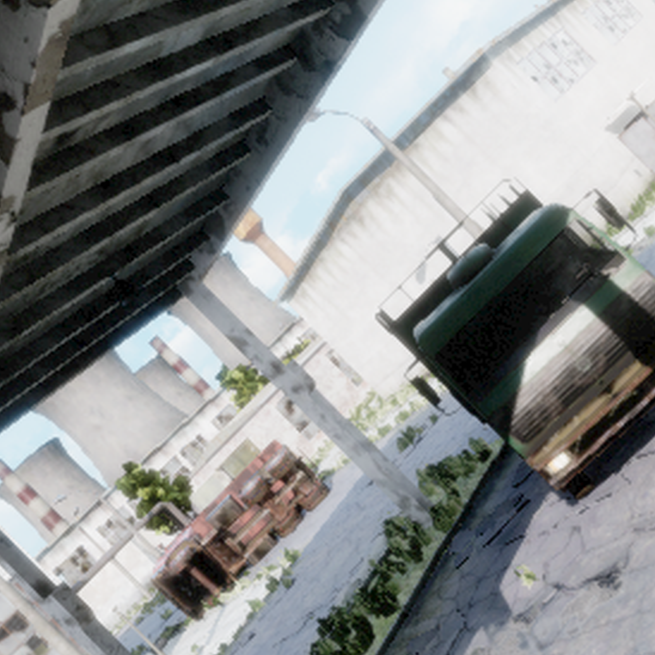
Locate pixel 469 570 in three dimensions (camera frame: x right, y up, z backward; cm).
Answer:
(247, -428, -1319)

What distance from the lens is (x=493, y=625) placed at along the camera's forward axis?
1080 centimetres

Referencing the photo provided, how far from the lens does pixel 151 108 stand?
34.8ft

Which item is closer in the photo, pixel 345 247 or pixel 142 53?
pixel 142 53

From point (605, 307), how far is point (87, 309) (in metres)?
8.83

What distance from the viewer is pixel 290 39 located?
12.9 metres

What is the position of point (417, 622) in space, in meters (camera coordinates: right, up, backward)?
(1.55, -5.21, -13.12)

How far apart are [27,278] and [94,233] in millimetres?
1391

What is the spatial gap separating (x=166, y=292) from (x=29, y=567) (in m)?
7.03

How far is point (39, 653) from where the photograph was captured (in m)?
39.3

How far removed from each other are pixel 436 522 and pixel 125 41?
11.3 m

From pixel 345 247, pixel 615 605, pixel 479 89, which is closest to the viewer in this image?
pixel 615 605

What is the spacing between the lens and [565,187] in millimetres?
29224

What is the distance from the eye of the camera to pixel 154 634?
42487 millimetres

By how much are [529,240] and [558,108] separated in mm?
20351

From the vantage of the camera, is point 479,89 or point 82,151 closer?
point 82,151

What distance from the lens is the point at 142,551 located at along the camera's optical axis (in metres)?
73.5

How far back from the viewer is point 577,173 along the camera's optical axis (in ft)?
94.2

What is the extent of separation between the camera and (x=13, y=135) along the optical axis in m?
6.52

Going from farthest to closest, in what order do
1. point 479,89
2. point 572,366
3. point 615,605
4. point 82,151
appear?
point 479,89 > point 572,366 > point 82,151 > point 615,605

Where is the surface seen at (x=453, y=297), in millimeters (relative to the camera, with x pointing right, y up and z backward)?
(1833, 399, -11386)

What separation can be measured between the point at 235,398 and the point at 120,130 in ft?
193

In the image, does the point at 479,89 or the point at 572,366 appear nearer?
the point at 572,366
